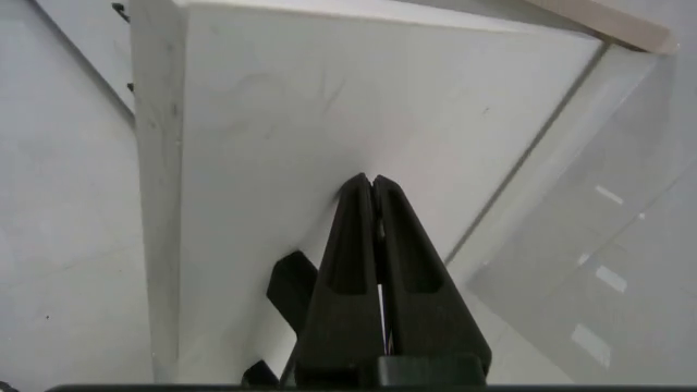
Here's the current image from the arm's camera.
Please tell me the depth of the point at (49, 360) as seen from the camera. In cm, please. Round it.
65 cm
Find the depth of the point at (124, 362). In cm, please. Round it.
69 cm
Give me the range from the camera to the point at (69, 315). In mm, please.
707 mm
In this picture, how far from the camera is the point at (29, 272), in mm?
732 mm
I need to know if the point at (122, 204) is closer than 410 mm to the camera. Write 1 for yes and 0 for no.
0
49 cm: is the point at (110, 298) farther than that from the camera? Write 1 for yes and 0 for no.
1
